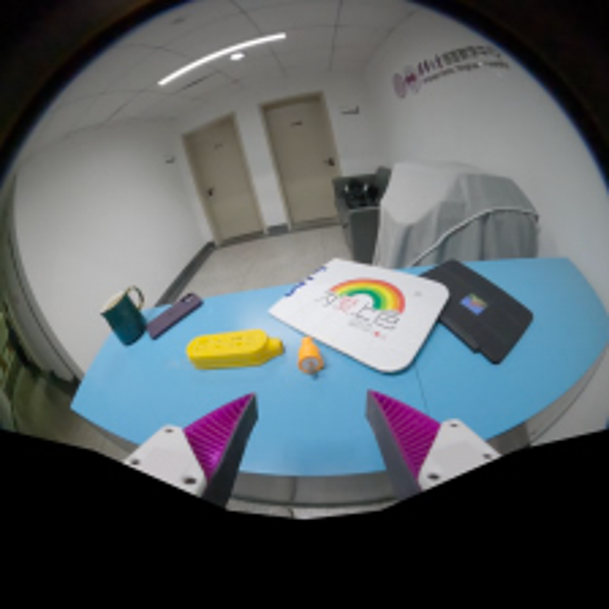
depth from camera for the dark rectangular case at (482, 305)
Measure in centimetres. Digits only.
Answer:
33.9
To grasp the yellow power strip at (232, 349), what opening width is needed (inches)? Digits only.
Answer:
2.1
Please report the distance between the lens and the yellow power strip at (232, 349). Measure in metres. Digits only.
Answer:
0.358
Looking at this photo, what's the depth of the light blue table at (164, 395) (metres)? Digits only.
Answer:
0.340
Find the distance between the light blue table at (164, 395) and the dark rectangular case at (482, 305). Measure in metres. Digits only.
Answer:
0.586
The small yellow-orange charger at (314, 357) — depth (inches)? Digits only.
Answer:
12.6
